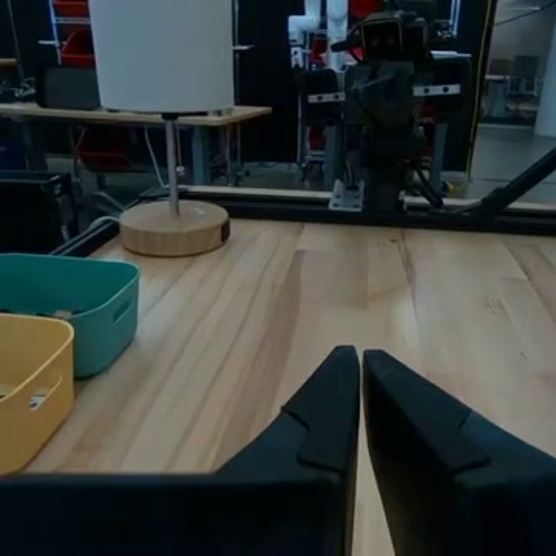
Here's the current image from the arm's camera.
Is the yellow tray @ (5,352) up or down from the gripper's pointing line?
down

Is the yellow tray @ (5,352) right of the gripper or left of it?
left

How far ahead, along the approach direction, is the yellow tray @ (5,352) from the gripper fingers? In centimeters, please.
roughly 21.9 cm

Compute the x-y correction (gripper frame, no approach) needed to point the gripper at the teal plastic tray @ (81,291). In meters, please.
left by 0.219 m, down by 0.104 m

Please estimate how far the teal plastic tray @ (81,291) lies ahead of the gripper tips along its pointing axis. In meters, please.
roughly 0.320 m

